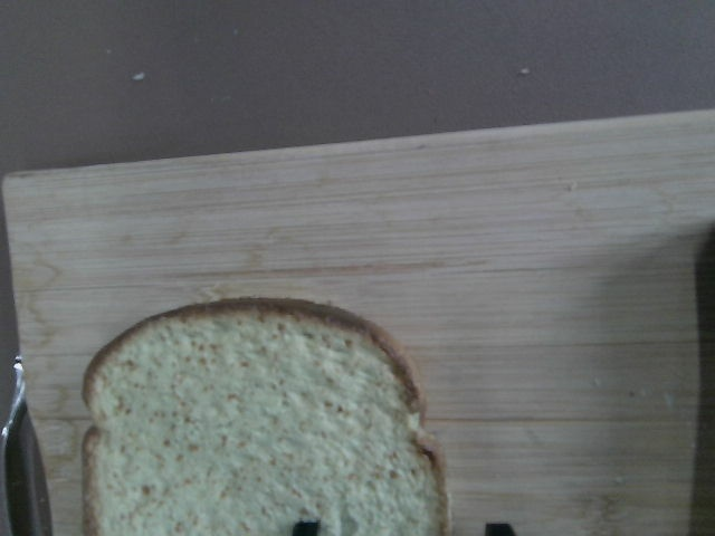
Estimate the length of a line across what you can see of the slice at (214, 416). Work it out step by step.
Real size ≈ 10.1 cm
Endpoints: (91, 416), (421, 416)
Apparent size = 421 - 91 = 330 px
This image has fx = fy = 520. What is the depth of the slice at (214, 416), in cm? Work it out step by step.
Distance = focal length * real size / apparent size = 520 * 10.1 / 330 = 15.9 cm
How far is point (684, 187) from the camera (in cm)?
14.9
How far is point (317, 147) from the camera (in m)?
0.17
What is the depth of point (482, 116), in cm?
16.9
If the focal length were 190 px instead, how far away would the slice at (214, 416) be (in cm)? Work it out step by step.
Distance = focal length * real size / apparent size = 190 * 10.1 / 330 = 5.8 cm
